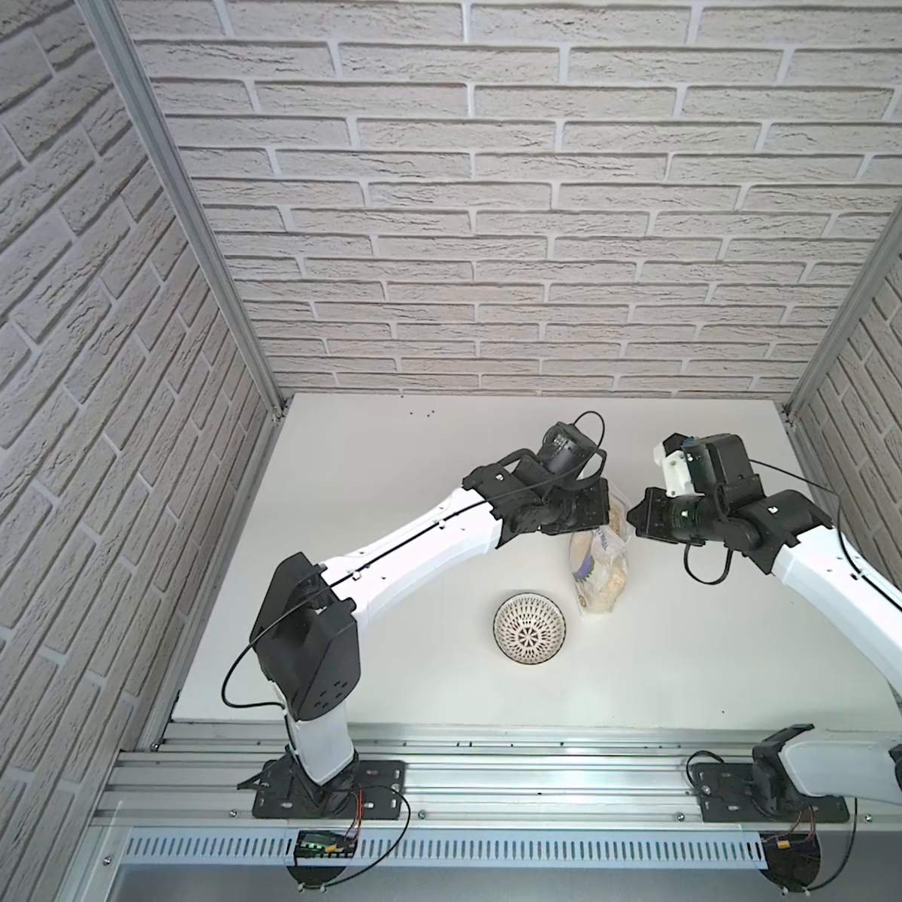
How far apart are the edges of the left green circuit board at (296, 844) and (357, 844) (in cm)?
8.6
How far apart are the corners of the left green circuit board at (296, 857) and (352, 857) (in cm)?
7.2
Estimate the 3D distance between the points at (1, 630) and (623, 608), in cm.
81.3
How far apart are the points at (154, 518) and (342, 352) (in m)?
0.488
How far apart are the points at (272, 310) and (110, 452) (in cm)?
45.0
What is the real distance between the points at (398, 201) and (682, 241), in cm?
49.8
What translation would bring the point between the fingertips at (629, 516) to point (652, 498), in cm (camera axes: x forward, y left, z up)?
-10.6, -0.6, 3.4
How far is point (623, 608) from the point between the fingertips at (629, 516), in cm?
19.8
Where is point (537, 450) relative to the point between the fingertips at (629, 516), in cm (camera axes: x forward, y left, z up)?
-15.9, 14.5, 9.5
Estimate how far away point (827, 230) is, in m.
0.949
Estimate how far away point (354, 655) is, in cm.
46.9
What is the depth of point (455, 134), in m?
0.827
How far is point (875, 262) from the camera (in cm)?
96.7
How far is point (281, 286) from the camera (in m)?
1.036
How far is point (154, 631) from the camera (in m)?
0.848
